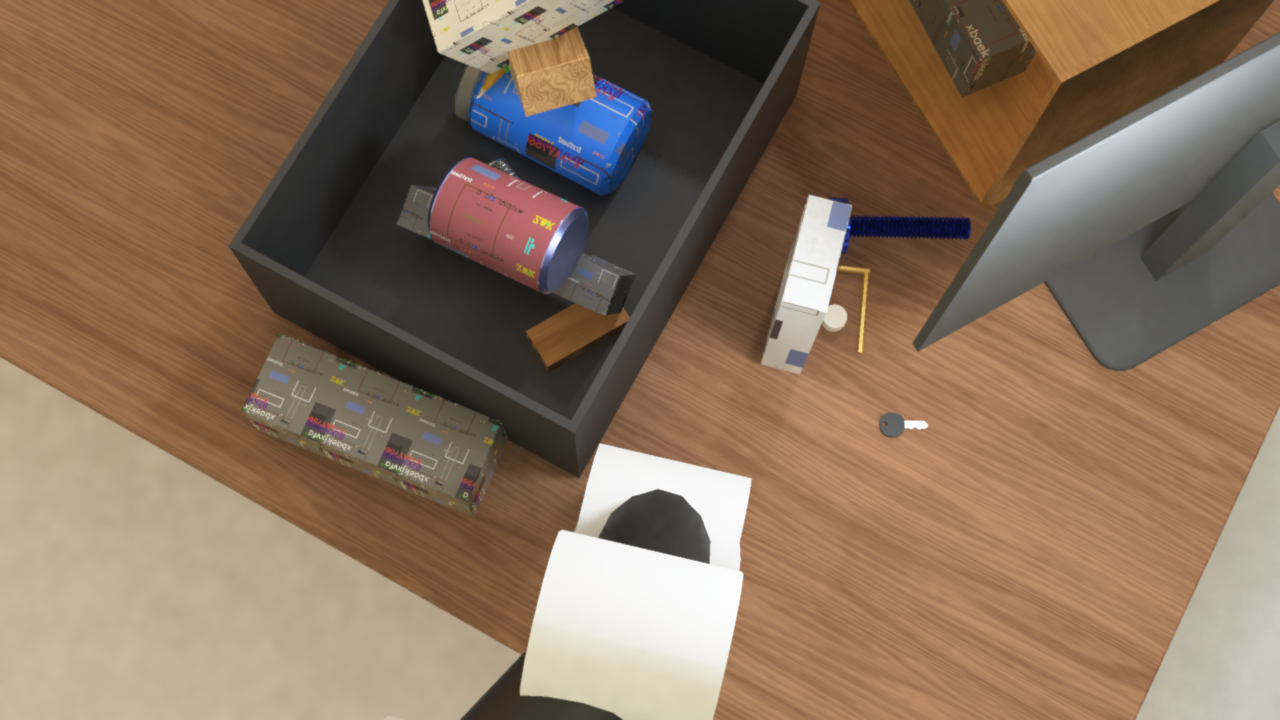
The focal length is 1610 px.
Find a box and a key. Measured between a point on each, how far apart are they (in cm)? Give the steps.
Box: at (806, 283), depth ≈ 120.8 cm
Key: at (898, 425), depth ≈ 136.0 cm
Offset in the image plane ≈ 14.6 cm
Depth offset = 136.0 - 120.8 = 15.2 cm
Total distance = √(offset in the image plane² + depth offset²) = √(14.6² + 15.2²) = 21.1 cm
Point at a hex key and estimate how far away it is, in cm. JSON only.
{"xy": [863, 301], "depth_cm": 138.8}
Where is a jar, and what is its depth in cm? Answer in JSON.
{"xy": [564, 133], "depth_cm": 134.0}
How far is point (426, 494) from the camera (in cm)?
131.8
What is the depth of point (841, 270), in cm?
139.7
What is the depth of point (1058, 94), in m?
1.193
